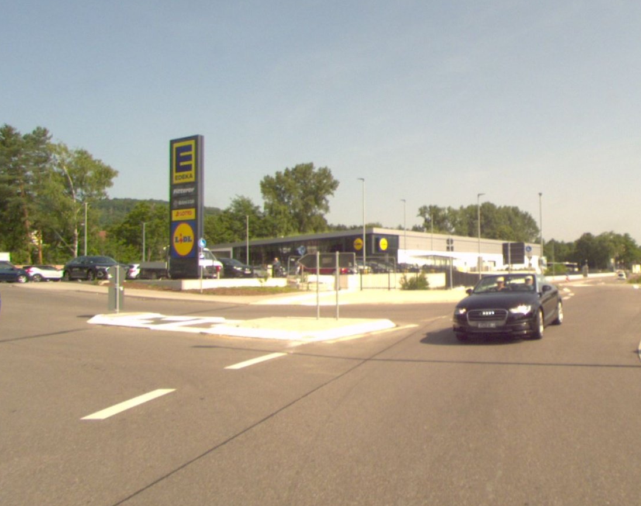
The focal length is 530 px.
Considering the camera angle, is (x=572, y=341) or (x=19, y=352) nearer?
(x=572, y=341)

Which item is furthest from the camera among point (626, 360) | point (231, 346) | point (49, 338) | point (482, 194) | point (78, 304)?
point (482, 194)

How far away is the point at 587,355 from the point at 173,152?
28.9 m

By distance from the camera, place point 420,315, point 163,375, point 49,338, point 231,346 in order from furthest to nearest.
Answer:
point 420,315 → point 49,338 → point 231,346 → point 163,375

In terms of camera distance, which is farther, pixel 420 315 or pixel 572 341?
pixel 420 315

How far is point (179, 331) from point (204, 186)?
1705 centimetres

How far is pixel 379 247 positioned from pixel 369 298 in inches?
2204

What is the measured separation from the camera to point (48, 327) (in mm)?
17913

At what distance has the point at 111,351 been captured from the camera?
1303 centimetres

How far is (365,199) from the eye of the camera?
4523 cm

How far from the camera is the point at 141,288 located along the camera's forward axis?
31379mm

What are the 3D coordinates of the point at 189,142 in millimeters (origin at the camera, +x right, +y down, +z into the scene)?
(-6453, -6067, 32458)

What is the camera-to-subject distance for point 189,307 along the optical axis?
23941 mm

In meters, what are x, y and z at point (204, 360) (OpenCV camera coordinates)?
(-1.95, 2.04, 11.06)

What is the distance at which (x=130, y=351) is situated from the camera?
12.8m

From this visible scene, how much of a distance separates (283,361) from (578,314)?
9344mm

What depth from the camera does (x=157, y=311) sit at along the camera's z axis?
22.1 metres

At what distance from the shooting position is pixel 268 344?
1288cm

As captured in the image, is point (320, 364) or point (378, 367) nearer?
point (378, 367)

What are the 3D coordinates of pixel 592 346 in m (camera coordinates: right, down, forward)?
(4.99, 1.75, 8.85)

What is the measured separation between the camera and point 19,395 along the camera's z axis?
9.01 metres

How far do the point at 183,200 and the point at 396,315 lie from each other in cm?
1826

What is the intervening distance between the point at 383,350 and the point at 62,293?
22.2 meters
